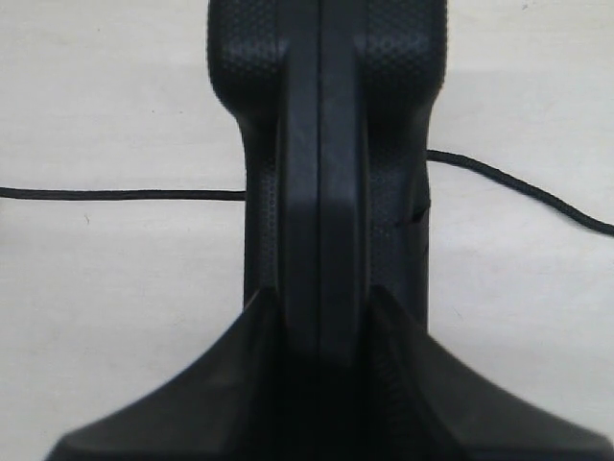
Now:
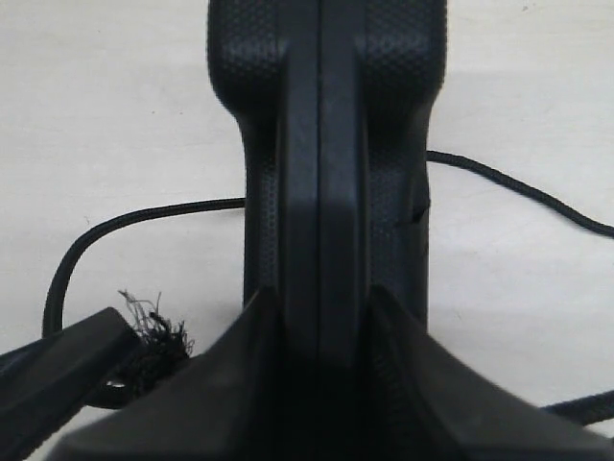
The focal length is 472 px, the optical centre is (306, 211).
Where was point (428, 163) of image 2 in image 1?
[428, 163]
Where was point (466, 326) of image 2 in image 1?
[466, 324]
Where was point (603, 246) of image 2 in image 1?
[603, 244]
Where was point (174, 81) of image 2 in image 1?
[173, 79]
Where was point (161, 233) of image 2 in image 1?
[161, 232]
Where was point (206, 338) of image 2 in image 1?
[206, 337]
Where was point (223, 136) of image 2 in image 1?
[222, 135]
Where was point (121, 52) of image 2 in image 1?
[120, 51]
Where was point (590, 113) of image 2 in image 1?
[590, 112]
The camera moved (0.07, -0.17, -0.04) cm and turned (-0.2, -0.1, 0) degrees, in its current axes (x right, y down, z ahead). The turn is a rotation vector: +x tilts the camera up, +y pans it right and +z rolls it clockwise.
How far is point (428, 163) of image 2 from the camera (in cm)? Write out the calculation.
In image 1: (428, 163)
Lens distortion: small
Corrected for the turn = (428, 163) rotated by (0.2, 0.1, 0) degrees = (429, 161)
Shift in y = 161 - 163 = -2 px, too small to triangulate
Estimated depth ≈ 31.6 cm
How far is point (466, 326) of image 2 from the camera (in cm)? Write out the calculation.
In image 1: (466, 324)
Lens distortion: small
Corrected for the turn = (466, 324) rotated by (0.2, 0.1, 0) degrees = (467, 322)
Shift in y = 322 - 326 = -4 px, too small to triangulate
Estimated depth ≈ 30.6 cm
